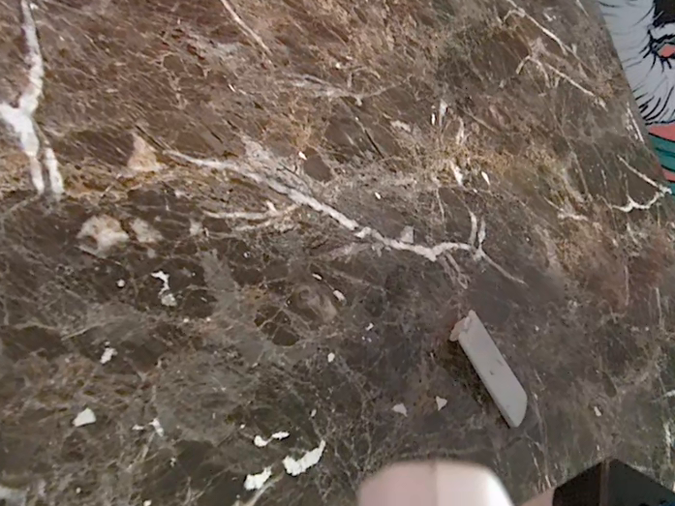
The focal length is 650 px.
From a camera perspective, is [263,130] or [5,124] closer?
[5,124]

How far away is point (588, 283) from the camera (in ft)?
1.486

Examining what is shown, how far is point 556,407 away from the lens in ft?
1.194

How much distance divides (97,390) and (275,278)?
8.4 cm

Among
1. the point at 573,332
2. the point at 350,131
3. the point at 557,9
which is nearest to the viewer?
the point at 350,131

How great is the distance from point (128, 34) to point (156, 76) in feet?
0.058

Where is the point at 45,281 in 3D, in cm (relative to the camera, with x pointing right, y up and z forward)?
(-8.7, -0.9, 21.3)

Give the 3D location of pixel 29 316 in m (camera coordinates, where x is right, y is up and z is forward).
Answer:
(-0.089, -0.019, 0.206)

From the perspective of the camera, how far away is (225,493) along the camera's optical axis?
219mm

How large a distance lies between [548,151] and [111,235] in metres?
0.359

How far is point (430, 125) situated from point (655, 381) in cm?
25.6

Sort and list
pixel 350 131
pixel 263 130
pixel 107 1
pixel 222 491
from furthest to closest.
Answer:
pixel 350 131 > pixel 263 130 > pixel 107 1 > pixel 222 491

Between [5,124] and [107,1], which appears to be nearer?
[5,124]

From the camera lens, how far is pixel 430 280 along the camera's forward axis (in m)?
0.335

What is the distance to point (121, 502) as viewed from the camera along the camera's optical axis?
19.8 cm

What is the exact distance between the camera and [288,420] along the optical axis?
9.70 inches

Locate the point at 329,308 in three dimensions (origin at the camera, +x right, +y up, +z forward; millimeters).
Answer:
(-2, -23, 283)

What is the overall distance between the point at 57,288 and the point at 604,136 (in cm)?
51.5

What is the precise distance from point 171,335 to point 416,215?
0.161m

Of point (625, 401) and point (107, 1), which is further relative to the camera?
point (625, 401)

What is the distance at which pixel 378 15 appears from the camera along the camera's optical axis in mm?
403

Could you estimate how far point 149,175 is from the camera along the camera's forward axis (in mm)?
253

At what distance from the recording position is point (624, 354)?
44.8 centimetres
